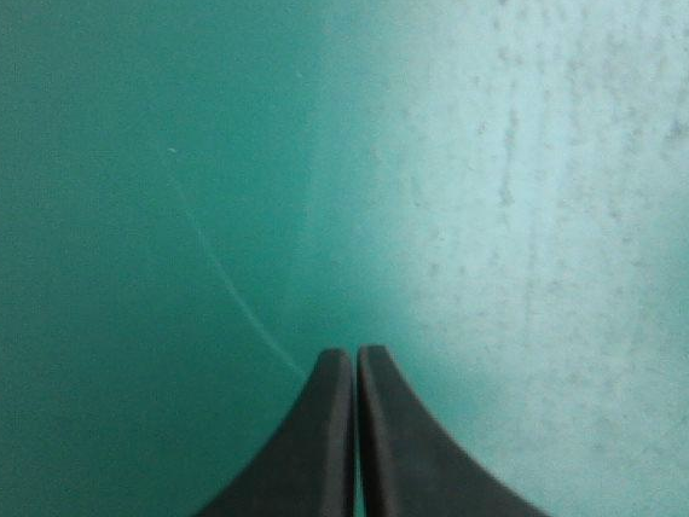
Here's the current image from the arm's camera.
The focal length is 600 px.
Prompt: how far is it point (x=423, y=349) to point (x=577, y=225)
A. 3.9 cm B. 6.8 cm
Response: B

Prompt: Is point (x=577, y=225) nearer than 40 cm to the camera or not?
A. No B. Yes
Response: B

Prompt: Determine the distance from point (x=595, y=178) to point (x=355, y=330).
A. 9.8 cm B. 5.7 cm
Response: A

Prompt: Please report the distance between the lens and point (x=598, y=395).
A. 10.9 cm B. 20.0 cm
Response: B

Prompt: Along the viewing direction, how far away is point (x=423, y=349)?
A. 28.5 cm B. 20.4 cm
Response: B

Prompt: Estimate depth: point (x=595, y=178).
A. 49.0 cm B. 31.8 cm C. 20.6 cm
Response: C

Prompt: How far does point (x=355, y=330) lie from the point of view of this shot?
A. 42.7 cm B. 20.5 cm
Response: B

